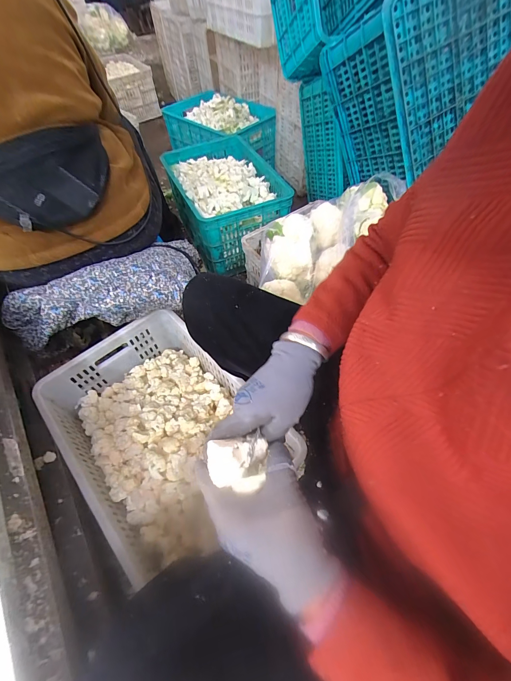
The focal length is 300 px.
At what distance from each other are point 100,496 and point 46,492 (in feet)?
0.319

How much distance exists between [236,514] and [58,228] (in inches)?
24.88

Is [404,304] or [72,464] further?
[72,464]

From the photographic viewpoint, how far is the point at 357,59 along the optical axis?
2.394 ft

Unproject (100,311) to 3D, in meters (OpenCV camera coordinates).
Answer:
(-0.332, -0.063, 0.646)

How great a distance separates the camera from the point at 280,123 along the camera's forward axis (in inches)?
54.52

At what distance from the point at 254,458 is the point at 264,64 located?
176.9 cm

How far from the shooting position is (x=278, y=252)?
29.46 inches

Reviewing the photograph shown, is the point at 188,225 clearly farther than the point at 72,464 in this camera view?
Yes

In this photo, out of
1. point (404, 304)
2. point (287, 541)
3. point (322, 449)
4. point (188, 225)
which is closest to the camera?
point (404, 304)

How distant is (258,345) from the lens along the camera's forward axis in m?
0.508

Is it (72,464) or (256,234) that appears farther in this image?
(256,234)

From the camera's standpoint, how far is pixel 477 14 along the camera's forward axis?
26.76 inches

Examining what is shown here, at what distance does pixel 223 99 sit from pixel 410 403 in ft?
5.739

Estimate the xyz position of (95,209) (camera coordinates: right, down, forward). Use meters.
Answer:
(-0.324, -0.266, 0.614)

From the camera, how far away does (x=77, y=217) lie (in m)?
0.607

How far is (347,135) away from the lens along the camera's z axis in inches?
35.84

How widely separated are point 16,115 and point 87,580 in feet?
2.655

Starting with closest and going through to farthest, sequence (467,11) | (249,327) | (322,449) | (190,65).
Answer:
1. (322,449)
2. (249,327)
3. (467,11)
4. (190,65)

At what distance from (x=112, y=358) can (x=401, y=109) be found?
0.915 meters

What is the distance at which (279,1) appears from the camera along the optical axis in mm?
855

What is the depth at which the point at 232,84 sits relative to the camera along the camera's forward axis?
1.495 m

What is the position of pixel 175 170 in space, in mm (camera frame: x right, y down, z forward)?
(-338, -719, 1277)
